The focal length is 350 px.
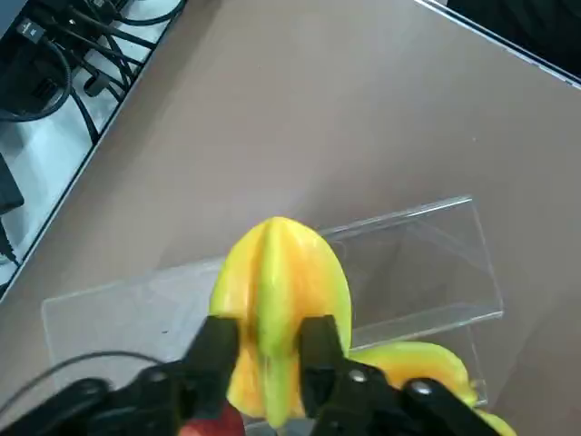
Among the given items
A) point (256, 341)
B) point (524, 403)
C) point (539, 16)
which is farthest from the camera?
point (539, 16)

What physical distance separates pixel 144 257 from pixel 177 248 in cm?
3.7

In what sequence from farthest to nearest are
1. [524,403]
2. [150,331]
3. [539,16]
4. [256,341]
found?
[539,16]
[524,403]
[150,331]
[256,341]

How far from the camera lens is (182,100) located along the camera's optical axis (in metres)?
0.385

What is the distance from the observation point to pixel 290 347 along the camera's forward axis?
0.499 ft

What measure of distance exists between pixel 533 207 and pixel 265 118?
30.0 centimetres

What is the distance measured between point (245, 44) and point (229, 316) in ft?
1.103

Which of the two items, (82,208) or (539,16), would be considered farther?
(539,16)

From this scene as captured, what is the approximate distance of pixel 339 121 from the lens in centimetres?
37.9

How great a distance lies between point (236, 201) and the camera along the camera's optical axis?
0.377m

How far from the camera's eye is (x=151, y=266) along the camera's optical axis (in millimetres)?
374

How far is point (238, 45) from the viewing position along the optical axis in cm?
38.8

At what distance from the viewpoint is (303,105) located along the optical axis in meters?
0.381

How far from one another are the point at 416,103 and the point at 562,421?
1.175 feet

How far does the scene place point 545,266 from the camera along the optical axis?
363 mm

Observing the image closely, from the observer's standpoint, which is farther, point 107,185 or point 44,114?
point 107,185

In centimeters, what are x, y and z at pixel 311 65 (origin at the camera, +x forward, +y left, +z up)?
(38.4, -2.0, 17.1)

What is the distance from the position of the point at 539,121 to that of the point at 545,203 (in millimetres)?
88

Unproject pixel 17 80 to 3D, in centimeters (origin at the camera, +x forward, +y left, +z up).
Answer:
(34.8, 27.5, 14.1)

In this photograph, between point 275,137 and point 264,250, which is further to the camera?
point 275,137

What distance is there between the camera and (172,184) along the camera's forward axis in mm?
380

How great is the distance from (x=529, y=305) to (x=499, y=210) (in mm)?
103

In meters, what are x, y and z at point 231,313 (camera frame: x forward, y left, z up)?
(0.153, 0.027, -0.040)
